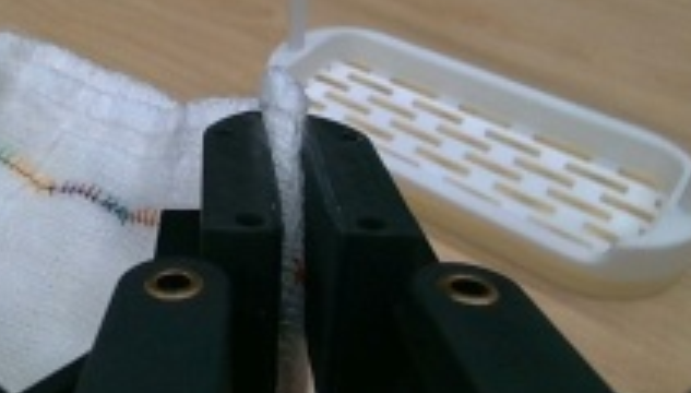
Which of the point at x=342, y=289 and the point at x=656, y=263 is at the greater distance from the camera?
the point at x=656, y=263
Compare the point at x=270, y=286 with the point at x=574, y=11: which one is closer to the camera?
the point at x=270, y=286
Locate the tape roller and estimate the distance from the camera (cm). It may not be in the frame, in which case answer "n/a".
n/a
